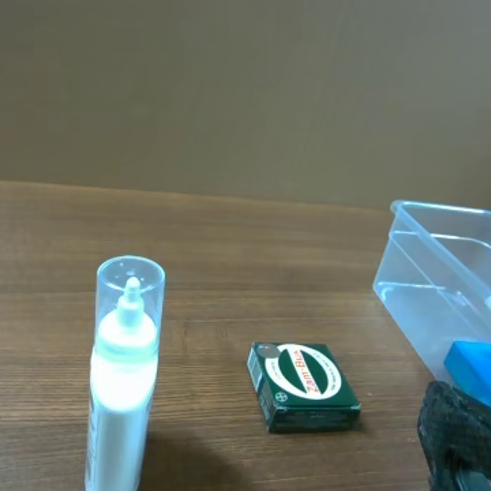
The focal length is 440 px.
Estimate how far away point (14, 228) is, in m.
0.477
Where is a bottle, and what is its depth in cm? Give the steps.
Position in the image: (137, 343)
Endpoints: (91, 372), (156, 377)
Size in the image = sqrt((156 - 91)^2 + (377 - 372)^2) = 65 px
Actual size ≈ 2.8 cm
Distance = focal length * actual size / size in the image = 440 * 2.8 / 65 = 19.0 cm
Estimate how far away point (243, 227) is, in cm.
56.9
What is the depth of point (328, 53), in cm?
56.6
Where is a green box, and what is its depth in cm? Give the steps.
Position in the image: (310, 403)
Endpoints: (254, 387), (349, 387)
Size in the image = 349 - 254 = 95 px
Actual size ≈ 6.8 cm
Distance = focal length * actual size / size in the image = 440 * 6.8 / 95 = 31.5 cm
